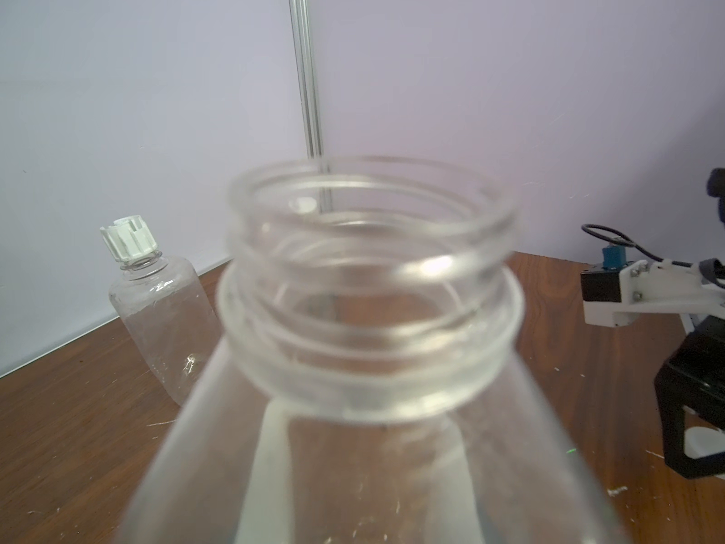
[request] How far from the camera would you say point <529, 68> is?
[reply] About 49.1 cm.
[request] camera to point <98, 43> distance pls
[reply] About 41.0 cm.
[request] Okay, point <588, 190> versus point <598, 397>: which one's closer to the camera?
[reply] Point <598, 397>.
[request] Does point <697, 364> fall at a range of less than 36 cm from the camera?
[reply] Yes.
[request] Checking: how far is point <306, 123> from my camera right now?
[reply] About 70.2 cm.
